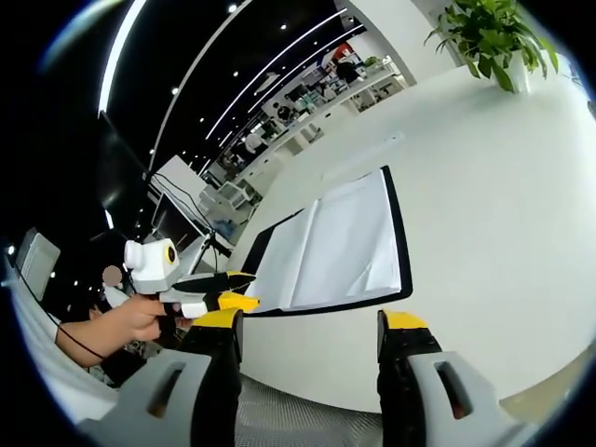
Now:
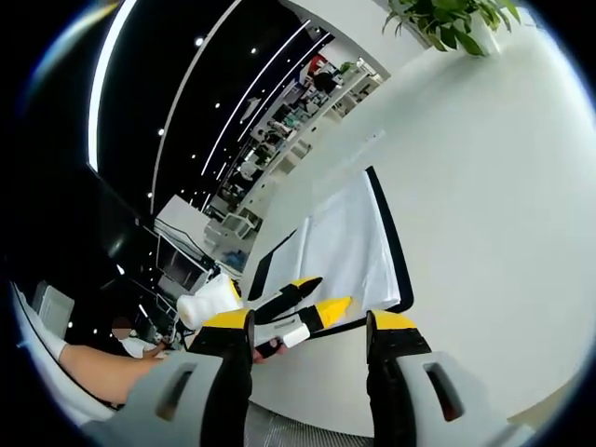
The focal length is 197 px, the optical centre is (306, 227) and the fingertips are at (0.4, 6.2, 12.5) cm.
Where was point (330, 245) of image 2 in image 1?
[337, 230]
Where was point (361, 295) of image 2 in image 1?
[364, 280]
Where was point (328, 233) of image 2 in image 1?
[336, 219]
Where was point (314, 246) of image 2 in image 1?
[321, 228]
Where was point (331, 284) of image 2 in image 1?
[335, 266]
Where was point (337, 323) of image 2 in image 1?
[339, 302]
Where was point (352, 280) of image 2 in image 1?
[356, 266]
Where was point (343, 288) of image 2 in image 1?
[347, 271]
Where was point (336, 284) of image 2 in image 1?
[341, 267]
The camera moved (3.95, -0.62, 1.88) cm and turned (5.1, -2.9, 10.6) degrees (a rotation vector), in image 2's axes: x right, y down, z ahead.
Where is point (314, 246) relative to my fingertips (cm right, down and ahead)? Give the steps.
In image 1: (321, 228)
Lens distortion: small
With the camera's turn undone = (321, 228) rotated by (-5.1, 2.9, -10.6) degrees = (333, 242)
Disparity in x = 333 - 314 = 19 px
Pixels from centre = 333 - 306 = 27 px
Depth = (focal length · move right - pixels from centre · move ahead) / disparity = (197 · 3.95 - 27 · 1.88) / 19 = (778.15 - 50.76) / 19 = 727.39 / 19 = 38.3 cm
Right of the camera = (x - centre x) · depth / focal length = (314 - 306) · 38.3 / 197 = 1.6 cm
Down from the camera = (y - centre y) · depth / focal length = (246 - 227) · 38.3 / 197 = 3.7 cm
From the fingertips = (right, down, depth) - fingertips = (1.6, 3.7, 38.3) - (0.4, 6.2, 12.5) = (1.2, -2.5, 25.8) cm
Is that point where the fingertips would close? no
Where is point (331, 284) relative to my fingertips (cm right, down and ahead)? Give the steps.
In image 1: (335, 266)
Lens distortion: small
With the camera's turn undone = (335, 266) rotated by (-5.1, 2.9, -10.6) degrees = (355, 278)
Disparity in x = 355 - 331 = 24 px
Pixels from centre = 355 - 306 = 49 px
Depth = (focal length · move right - pixels from centre · move ahead) / disparity = (197 · 3.95 - 49 · 1.88) / 24 = (778.15 - 92.12) / 24 = 686.03 / 24 = 28.6 cm
Right of the camera ≈ 3.8 cm
Down from the camera ≈ 8.5 cm
From the fingertips = (right, down, depth) - fingertips = (3.8, 8.5, 28.6) - (0.4, 6.2, 12.5) = (3.4, 2.3, 16.1) cm
Is that point where the fingertips would close? no
